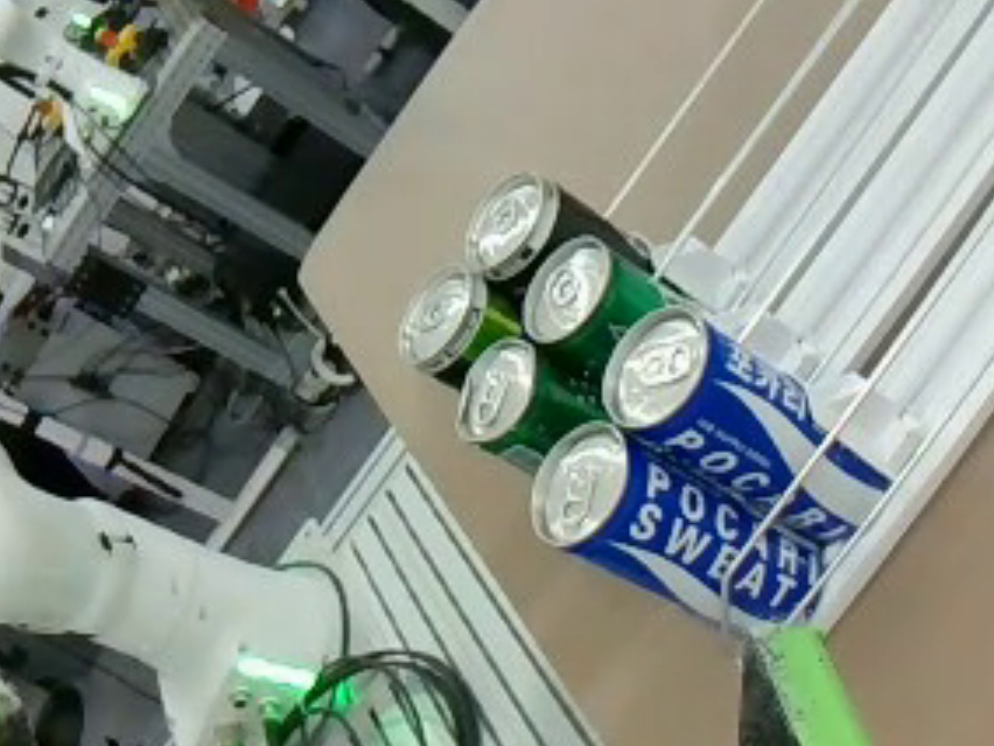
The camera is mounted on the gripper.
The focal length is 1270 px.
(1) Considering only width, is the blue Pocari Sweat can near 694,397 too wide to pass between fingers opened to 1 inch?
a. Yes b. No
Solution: a
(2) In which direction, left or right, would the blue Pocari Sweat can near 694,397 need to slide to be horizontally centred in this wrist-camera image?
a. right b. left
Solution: b
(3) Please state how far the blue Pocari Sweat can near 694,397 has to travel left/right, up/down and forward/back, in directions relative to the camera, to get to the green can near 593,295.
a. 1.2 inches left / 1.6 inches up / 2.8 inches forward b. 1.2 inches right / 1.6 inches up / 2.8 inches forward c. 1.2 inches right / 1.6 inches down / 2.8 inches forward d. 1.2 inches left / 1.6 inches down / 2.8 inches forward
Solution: a
